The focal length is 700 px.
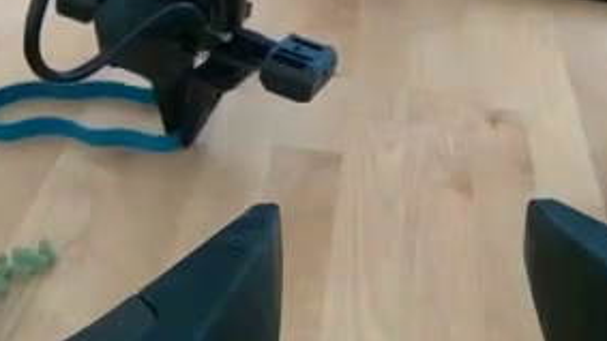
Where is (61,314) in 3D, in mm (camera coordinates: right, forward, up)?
(-131, 393, -77)

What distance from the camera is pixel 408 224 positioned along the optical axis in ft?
1.50

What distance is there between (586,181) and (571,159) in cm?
2.2

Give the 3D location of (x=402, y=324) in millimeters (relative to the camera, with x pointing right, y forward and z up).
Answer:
(57, 404, -87)

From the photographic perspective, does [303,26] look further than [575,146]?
Yes

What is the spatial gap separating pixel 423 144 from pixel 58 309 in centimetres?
26.9

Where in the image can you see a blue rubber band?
[65, 116]

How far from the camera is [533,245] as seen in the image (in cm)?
10.3

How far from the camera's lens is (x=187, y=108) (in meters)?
0.46

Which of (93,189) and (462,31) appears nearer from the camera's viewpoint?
(93,189)

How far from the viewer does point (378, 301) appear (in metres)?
0.41

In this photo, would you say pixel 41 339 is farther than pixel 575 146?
No

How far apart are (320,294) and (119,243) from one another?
0.12 metres

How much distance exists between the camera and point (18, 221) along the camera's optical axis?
0.43 meters

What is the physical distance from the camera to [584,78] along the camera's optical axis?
23.25 inches

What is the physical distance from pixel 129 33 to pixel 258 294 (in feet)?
1.08

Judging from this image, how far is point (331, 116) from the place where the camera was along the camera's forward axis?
1.729 ft

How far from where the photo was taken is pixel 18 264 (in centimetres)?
40.4
